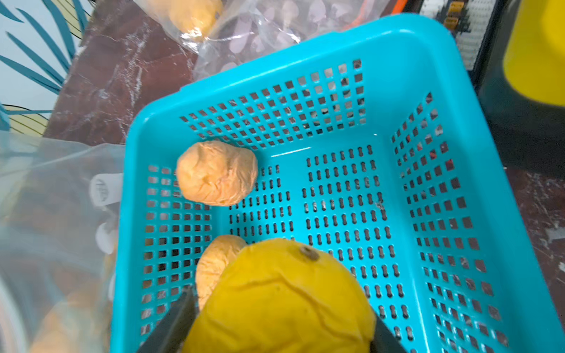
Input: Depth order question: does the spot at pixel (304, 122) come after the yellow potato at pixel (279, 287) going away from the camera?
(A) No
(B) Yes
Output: B
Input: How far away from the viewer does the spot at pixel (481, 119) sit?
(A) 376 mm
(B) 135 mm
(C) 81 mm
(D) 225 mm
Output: B
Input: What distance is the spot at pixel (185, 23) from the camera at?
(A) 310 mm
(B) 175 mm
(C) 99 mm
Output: A
